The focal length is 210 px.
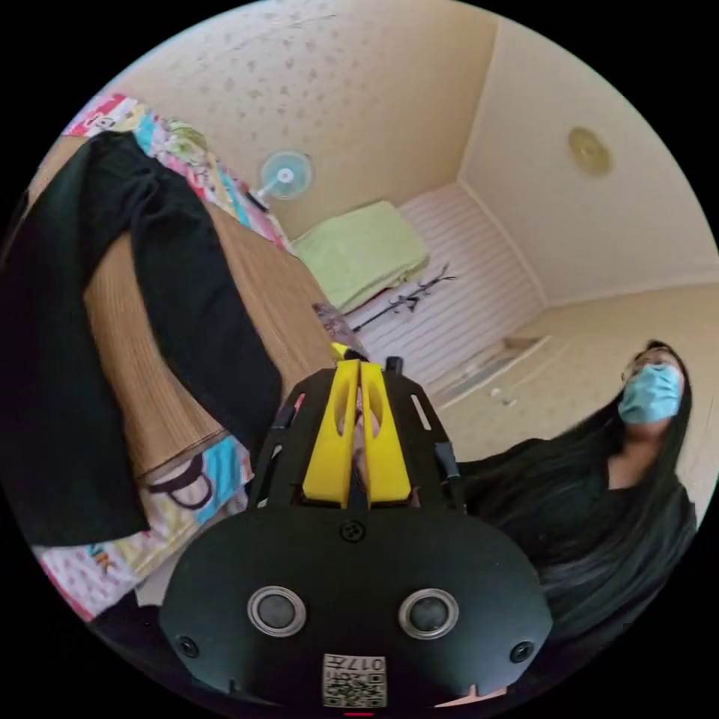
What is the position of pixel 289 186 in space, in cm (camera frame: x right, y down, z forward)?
(-54.7, -136.9, 120.0)

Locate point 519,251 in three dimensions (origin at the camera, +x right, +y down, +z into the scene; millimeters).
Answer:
(2559, -1874, 2560)

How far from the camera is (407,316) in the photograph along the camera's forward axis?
9.836 feet

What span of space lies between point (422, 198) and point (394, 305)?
1916mm

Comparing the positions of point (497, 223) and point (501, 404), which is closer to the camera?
point (501, 404)

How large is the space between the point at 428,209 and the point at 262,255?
308.1cm

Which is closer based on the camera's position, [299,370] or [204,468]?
[204,468]

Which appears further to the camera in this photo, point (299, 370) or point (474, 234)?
point (474, 234)

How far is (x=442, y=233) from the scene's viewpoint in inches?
107.90

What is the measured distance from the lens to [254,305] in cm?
61.1

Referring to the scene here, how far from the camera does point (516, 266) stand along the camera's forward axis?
2624 millimetres

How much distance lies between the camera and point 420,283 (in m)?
2.862

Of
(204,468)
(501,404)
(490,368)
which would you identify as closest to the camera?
(204,468)

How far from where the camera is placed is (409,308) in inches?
112.70

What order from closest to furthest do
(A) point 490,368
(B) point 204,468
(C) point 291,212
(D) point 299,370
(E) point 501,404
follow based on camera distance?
(B) point 204,468
(D) point 299,370
(E) point 501,404
(C) point 291,212
(A) point 490,368

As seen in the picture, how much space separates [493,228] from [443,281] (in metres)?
1.391

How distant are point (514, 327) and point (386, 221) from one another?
7.993 feet

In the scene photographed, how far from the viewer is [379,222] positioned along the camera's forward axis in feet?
7.908

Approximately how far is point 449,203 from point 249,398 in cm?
387.9

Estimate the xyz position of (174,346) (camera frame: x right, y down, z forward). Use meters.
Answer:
(-0.320, -0.035, 0.278)

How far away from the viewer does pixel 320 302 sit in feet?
4.307

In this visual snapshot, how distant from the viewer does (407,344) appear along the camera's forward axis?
3072mm

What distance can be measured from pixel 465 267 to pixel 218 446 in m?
3.464
